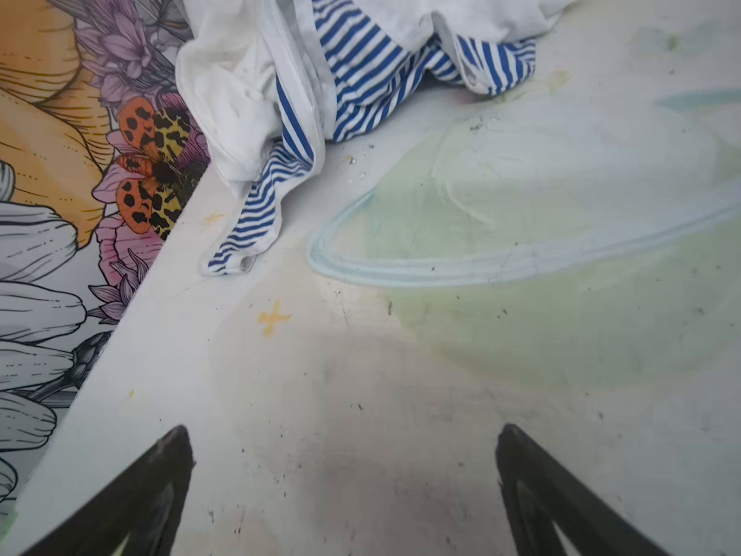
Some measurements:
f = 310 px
**Sideways adjustment for the striped cloth at (376,72)?**
right: 1.0 inches

**In the camera on the hand, the striped cloth at (376,72) is how much up or down from the gripper center line?**
up: 4.1 inches

**How far forward along the gripper's axis does the striped cloth at (376,72) sit relative to the gripper's fingertips?**
7.6 inches

